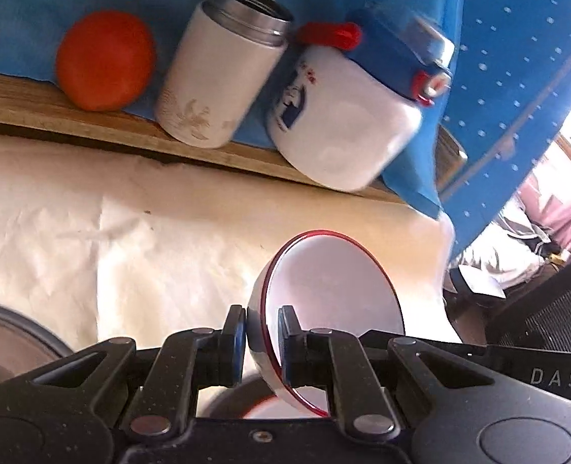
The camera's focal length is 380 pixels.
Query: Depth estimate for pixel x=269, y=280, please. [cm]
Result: I'd estimate 15.3 centimetres.
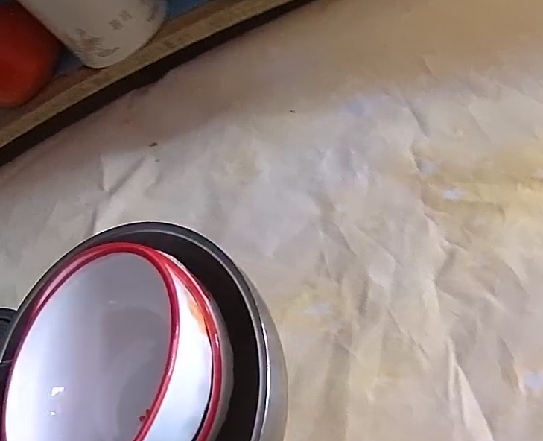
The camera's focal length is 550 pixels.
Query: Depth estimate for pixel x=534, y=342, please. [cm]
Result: I'd estimate 19.8 centimetres.
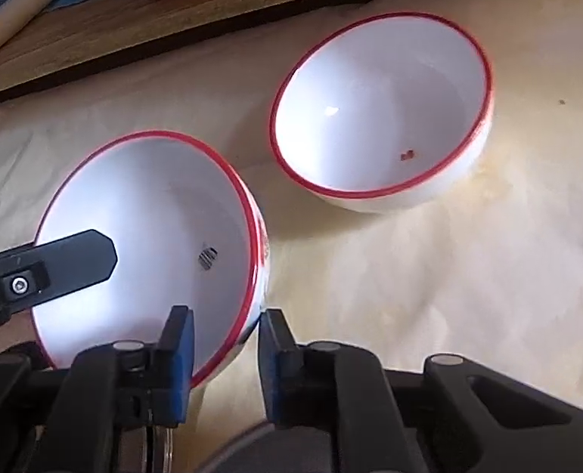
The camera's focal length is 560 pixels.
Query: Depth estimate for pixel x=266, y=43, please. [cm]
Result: I'd estimate 28.5 centimetres.
